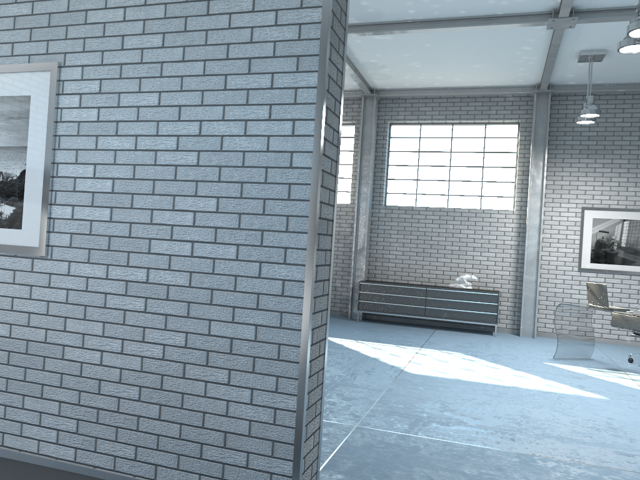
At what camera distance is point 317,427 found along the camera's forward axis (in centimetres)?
266

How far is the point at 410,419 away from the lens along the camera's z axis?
13.5ft

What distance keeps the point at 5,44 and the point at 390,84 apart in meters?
7.05

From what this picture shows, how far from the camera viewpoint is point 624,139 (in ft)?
28.3

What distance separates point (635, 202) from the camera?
855 centimetres

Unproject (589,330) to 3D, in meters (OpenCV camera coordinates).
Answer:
(3.47, 1.16, 7.14)

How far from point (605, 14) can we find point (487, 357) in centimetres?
411

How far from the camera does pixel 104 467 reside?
2.74m

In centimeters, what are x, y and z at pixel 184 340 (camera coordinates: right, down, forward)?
(-64, 48, 262)

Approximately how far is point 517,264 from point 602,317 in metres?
1.48

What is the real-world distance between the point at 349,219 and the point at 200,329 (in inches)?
294

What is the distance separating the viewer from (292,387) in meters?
2.45

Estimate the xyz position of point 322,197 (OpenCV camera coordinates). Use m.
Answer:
(0.01, -0.19, 2.52)

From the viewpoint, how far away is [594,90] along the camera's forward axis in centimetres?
855

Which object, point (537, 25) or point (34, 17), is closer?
point (34, 17)

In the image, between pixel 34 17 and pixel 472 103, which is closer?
pixel 34 17

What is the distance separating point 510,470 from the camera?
10.7ft

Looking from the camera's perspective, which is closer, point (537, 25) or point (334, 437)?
point (334, 437)

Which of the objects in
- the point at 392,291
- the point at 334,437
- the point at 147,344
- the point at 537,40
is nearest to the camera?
the point at 147,344

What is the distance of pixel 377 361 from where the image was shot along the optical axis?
20.1ft

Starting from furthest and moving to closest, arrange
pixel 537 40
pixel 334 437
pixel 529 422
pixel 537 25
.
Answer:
pixel 537 40 → pixel 537 25 → pixel 529 422 → pixel 334 437

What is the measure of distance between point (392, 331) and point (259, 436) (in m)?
6.13

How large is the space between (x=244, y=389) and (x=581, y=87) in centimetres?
814
